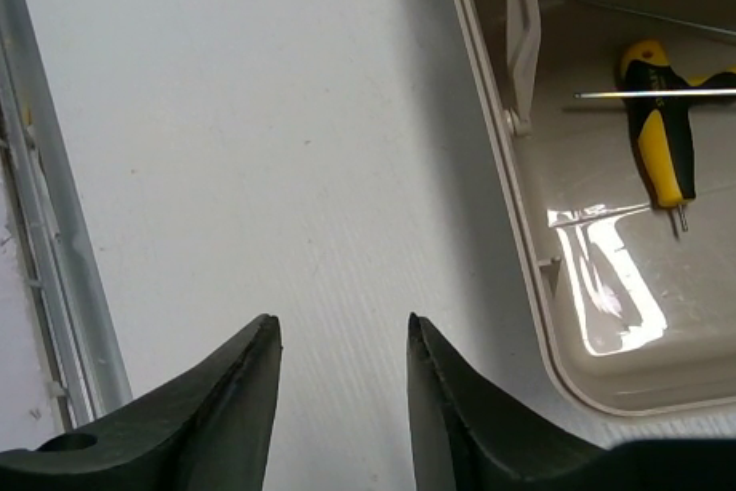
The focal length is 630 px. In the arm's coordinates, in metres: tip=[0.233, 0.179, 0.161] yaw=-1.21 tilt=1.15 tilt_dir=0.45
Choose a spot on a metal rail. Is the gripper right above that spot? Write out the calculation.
Metal rail: at (16, 141)
Spot straight below the gripper: (418, 375)
Offset right in the picture ≈ -0.244 m
Offset up in the picture ≈ 0.142 m
Picture right, in the arm's axes = (cos(yaw), sin(yaw)) = (cos(-1.21), sin(-1.21)) = (0.353, -0.936)
Picture up, in the arm's axes = (-sin(yaw), cos(yaw)) = (0.936, 0.353)
Move = offset right × picture right + offset up × picture up = -0.244 × (0.353, -0.936) + 0.142 × (0.936, 0.353) = (0.047, 0.279) m
Target = tip + move = (0.233, 0.179) + (0.047, 0.279) = (0.280, 0.458) m
Length of the move = √(0.047² + 0.279²) = 0.283 m
Lined up (within 0.02 m)? 0.283 ≥ 0.02, so no
